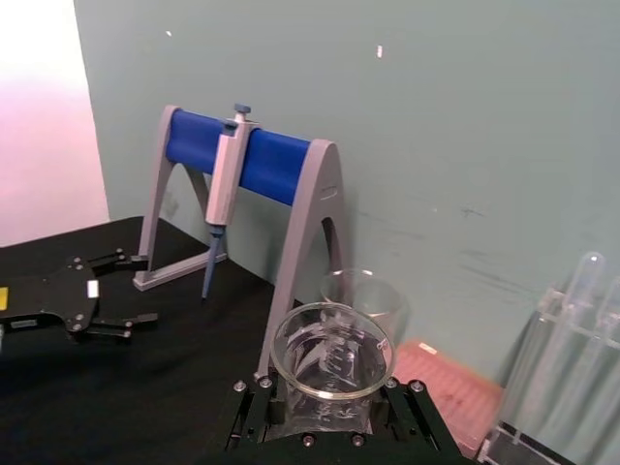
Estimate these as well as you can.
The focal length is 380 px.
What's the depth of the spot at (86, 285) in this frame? ~36.8 centimeters
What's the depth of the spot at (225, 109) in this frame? ~60.5 centimeters
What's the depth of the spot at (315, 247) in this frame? ~54.9 centimeters
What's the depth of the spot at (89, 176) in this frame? ~102.2 centimeters
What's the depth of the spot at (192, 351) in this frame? ~47.9 centimeters
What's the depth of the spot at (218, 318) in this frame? ~54.3 centimeters
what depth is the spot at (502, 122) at ~34.1 centimeters
